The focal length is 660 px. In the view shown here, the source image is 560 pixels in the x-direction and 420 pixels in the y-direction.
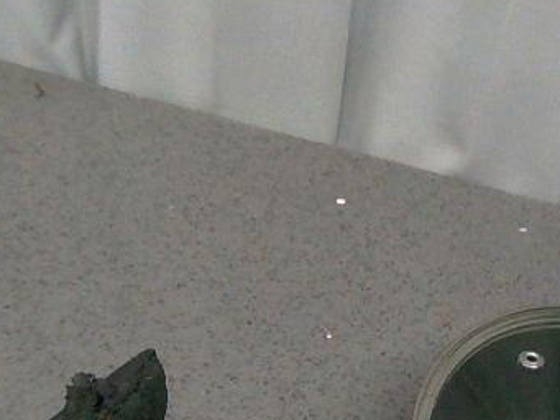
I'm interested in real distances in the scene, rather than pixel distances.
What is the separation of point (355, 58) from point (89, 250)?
0.760 feet

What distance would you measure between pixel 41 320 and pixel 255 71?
0.24 metres

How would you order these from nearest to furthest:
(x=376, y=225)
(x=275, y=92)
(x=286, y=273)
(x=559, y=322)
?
1. (x=559, y=322)
2. (x=286, y=273)
3. (x=376, y=225)
4. (x=275, y=92)

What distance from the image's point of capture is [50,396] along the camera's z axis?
0.35m

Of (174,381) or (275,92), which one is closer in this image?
(174,381)

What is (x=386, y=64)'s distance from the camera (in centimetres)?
48.5

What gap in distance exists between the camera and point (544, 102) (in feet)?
1.46

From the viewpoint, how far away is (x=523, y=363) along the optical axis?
285 mm

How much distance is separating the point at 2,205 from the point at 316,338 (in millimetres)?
226

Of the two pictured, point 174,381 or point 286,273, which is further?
point 286,273

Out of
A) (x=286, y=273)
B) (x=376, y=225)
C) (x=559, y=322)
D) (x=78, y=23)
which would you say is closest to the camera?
(x=559, y=322)

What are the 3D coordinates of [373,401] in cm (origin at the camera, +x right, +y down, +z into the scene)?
(5.1, 10.5, 34.9)

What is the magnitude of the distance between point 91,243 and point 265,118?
176 millimetres

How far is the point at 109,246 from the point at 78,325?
0.06 m

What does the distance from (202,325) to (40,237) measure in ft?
0.41

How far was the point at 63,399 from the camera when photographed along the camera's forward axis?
0.35 m

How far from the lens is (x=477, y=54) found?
1.474 feet

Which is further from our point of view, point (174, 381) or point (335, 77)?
point (335, 77)

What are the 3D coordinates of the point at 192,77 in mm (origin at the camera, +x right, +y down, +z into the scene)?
(-66, -102, 536)

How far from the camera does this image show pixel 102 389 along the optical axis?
0.292 feet

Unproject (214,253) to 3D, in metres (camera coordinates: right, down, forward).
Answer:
(-0.041, 0.029, 0.431)

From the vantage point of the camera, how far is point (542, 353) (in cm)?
28.8

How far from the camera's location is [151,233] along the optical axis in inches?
17.36
